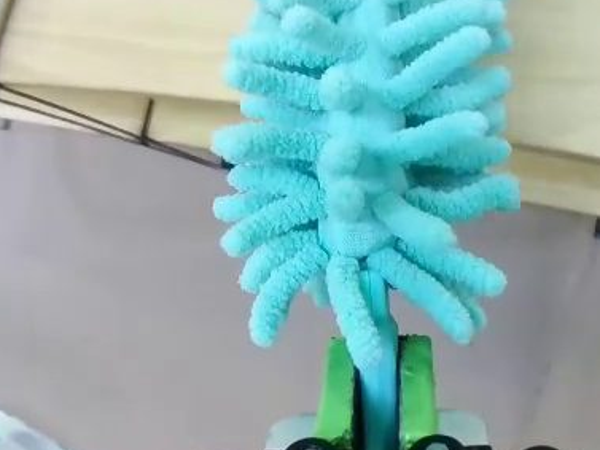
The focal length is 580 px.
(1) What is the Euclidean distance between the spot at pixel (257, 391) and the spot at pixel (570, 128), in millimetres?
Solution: 494 millimetres
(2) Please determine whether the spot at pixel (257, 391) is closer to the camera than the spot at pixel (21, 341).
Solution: yes
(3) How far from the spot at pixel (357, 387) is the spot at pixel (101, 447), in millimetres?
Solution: 688 millimetres
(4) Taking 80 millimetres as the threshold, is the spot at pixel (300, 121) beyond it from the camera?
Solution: yes
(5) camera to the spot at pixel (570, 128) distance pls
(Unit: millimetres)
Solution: 203 millimetres
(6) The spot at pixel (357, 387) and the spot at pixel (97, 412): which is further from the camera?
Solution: the spot at pixel (97, 412)
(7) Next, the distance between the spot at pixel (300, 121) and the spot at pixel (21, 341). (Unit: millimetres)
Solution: 776 millimetres
